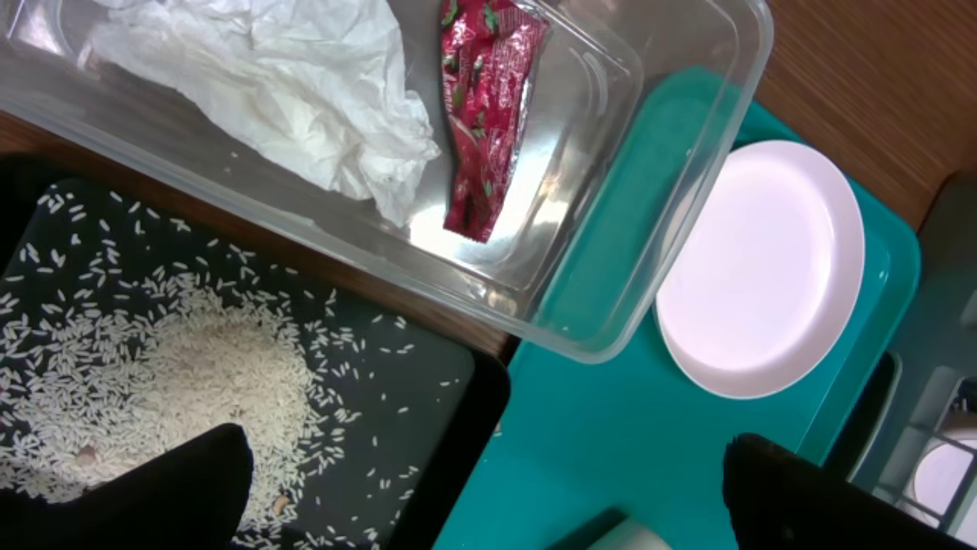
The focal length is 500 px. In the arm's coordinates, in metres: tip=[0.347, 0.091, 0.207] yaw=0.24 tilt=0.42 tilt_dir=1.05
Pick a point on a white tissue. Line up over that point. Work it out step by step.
White tissue: at (286, 66)
Spot straight below the gripper: (385, 280)
Error right in the image: about -0.046 m
Error up in the image: about 0.109 m
Image right, in the arm's axes = (cos(yaw), sin(yaw)) = (cos(0.24), sin(0.24)) = (0.971, 0.238)
Image up, in the arm's axes = (-sin(yaw), cos(yaw)) = (-0.238, 0.971)
Move = error right * image right + error up * image up = -0.046 * (0.971, 0.238) + 0.109 * (-0.238, 0.971) = (-0.071, 0.095) m
Target = tip + move = (0.347, 0.091) + (-0.071, 0.095) = (0.276, 0.186) m
Length of the move = sqrt((-0.071)^2 + 0.095^2) = 0.119 m
Lined up to begin with (within 0.02 m)? 0.119 >= 0.02, so no
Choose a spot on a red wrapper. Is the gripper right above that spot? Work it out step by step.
Red wrapper: at (493, 35)
Spot straight below the gripper: (385, 280)
Error right in the image: about 0.055 m
Error up in the image: about 0.132 m
Image right, in the arm's axes = (cos(yaw), sin(yaw)) = (cos(0.24), sin(0.24)) = (0.971, 0.238)
Image up, in the arm's axes = (-sin(yaw), cos(yaw)) = (-0.238, 0.971)
Move = error right * image right + error up * image up = 0.055 * (0.971, 0.238) + 0.132 * (-0.238, 0.971) = (0.022, 0.141) m
Target = tip + move = (0.347, 0.091) + (0.022, 0.141) = (0.369, 0.232) m
Length of the move = sqrt(0.022^2 + 0.141^2) = 0.143 m
Lined up (within 0.02 m)? 0.143 >= 0.02, so no
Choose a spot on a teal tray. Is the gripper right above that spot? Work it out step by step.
Teal tray: at (615, 437)
Spot straight below the gripper: (385, 280)
Error right in the image: about 0.165 m
Error up in the image: about -0.125 m
Image right, in the arm's axes = (cos(yaw), sin(yaw)) = (cos(0.24), sin(0.24)) = (0.971, 0.238)
Image up, in the arm's axes = (-sin(yaw), cos(yaw)) = (-0.238, 0.971)
Move = error right * image right + error up * image up = 0.165 * (0.971, 0.238) + (-0.125) * (-0.238, 0.971) = (0.190, -0.082) m
Target = tip + move = (0.347, 0.091) + (0.190, -0.082) = (0.537, 0.009) m
Length of the move = sqrt(0.190^2 + (-0.082)^2) = 0.207 m
Lined up (within 0.02 m)? 0.207 >= 0.02, so no
